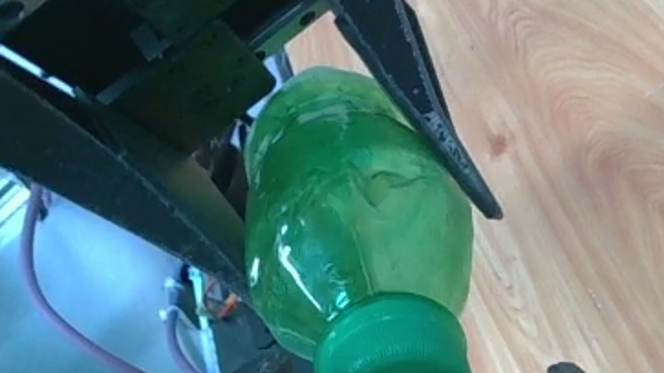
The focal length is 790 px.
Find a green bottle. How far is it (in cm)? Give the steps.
Location: (355, 211)
Edge pixels: (248, 266), (471, 263)
Apparent size = √((471 - 248)² + (266 - 263)²) = 223 px
Actual size ≈ 5.5 cm
Distance from the camera = focal length · actual size / apparent size = 790 · 5.5 / 223 = 19.5 cm
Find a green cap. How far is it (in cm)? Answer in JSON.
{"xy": [394, 372], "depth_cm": 14.7}
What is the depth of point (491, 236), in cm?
45.8
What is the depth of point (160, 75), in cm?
21.3
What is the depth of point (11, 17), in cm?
17.2
